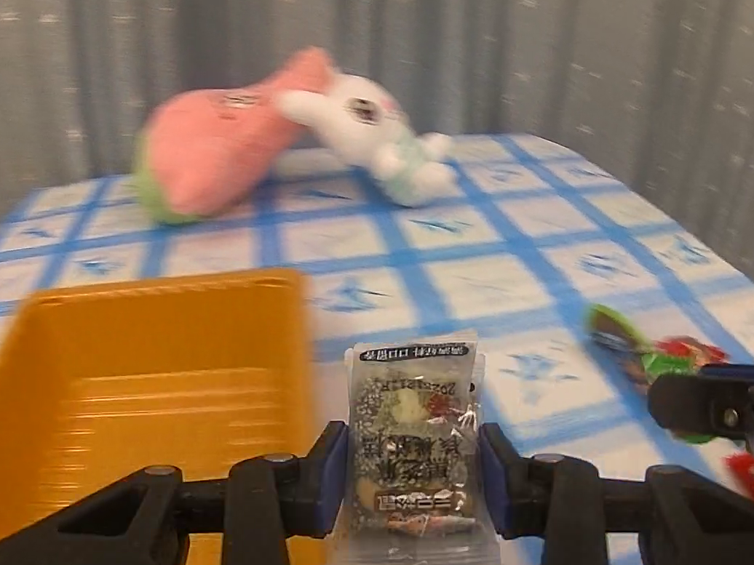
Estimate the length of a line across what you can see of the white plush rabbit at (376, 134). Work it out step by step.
Actual span: about 16.3 cm
Endpoints: (324, 93), (448, 191)
Span in the image = sqrt((448 - 324)^2 + (191 - 93)^2) = 158 px
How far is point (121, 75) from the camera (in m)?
0.644
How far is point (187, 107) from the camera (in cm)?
50.6
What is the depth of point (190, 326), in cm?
35.2
